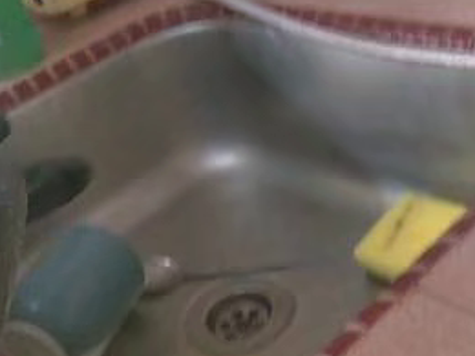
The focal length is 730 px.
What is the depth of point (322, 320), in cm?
51.2
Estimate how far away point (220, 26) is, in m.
0.64
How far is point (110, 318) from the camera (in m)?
0.52
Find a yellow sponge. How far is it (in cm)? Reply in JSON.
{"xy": [421, 218], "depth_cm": 51.7}
